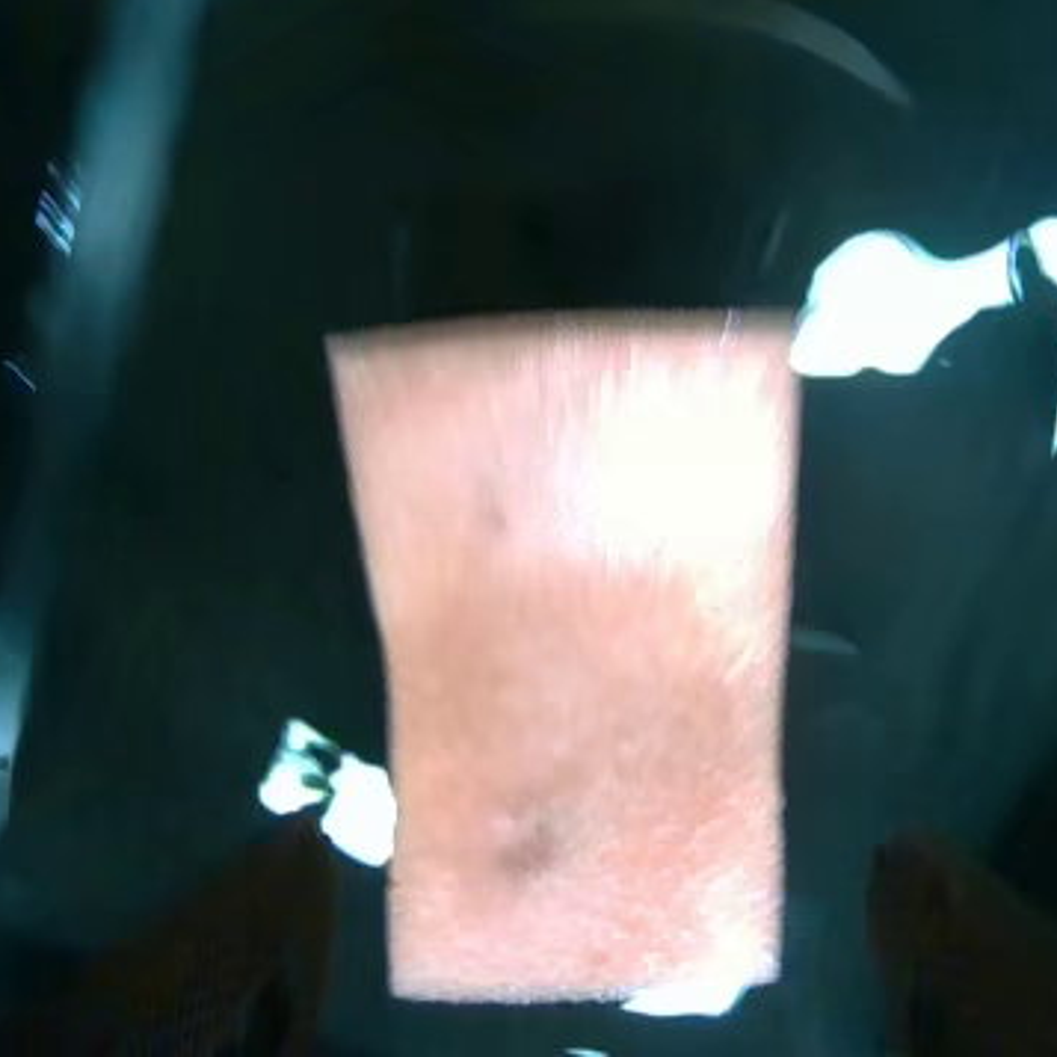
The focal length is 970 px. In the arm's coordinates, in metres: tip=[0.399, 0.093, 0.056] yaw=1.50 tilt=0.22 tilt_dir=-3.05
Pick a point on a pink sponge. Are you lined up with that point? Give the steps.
Pink sponge: at (572, 643)
Where the gripper would land: (606, 726)
Offset right in the image ≈ -0.005 m
Offset up in the image ≈ 0.011 m
Image right, in the arm's axes = (cos(yaw), sin(yaw)) = (cos(1.50), sin(1.50)) = (0.071, 0.997)
Image up, in the arm's axes = (-sin(yaw), cos(yaw)) = (-0.997, 0.071)
Move = offset right × image right + offset up × image up = -0.005 × (0.071, 0.997) + 0.011 × (-0.997, 0.071) = (-0.011, -0.004) m
Target = tip + move = (0.399, 0.093) + (-0.011, -0.004) = (0.388, 0.089) m
Length of the move = √((-0.011)² + (-0.004)²) = 0.012 m
Lined up (within 0.02 m)? 0.012 < 0.02, so yes
